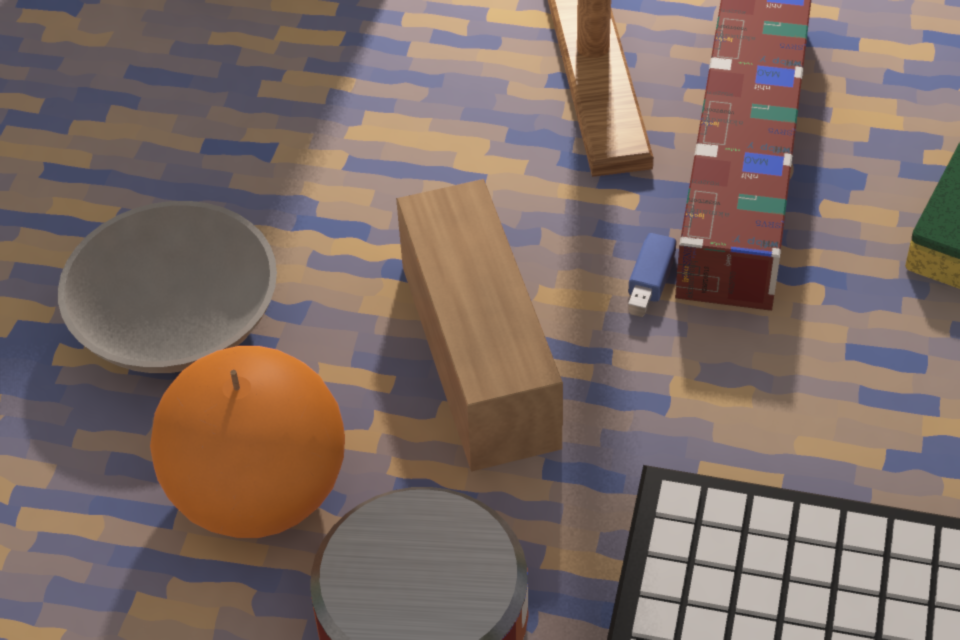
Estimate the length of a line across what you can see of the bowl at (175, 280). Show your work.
Physical size ~ 9.6 cm
Edge pixels: (69, 329), (266, 240)
Apparent size = sqrt((266 - 69)**2 + (329 - 240)**2) = 216 px
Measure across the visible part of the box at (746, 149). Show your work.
Physical size ~ 4.4 cm
Edge pixels: (696, 143), (791, 155)
Apparent size = sqrt((791 - 696)**2 + (155 - 143)**2) = 96 px
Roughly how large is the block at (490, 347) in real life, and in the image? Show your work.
Physical size ~ 13.0 cm
Edge pixels: (437, 189), (527, 457)
Apparent size = sqrt((527 - 437)**2 + (457 - 189)**2) = 283 px
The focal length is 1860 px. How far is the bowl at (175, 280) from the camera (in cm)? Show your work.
Distance from the camera = focal length * physical size / apparent size = 1860 * 9.6 / 216 = 82.7 cm
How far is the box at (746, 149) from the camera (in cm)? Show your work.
Distance from the camera = focal length * physical size / apparent size = 1860 * 4.4 / 96 = 85.3 cm
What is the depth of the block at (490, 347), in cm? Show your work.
Distance from the camera = focal length * physical size / apparent size = 1860 * 13.0 / 283 = 85.4 cm
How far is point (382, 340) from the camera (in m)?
0.843
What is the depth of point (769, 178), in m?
0.847
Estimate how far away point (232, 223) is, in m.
0.856
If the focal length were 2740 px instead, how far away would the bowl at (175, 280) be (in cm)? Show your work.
Distance from the camera = focal length * physical size / apparent size = 2740 * 9.6 / 216 = 121.8 cm
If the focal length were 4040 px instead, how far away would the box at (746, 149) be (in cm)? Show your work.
Distance from the camera = focal length * physical size / apparent size = 4040 * 4.4 / 96 = 185.2 cm
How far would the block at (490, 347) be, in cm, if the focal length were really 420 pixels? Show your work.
Distance from the camera = focal length * physical size / apparent size = 420 * 13.0 / 283 = 19.3 cm
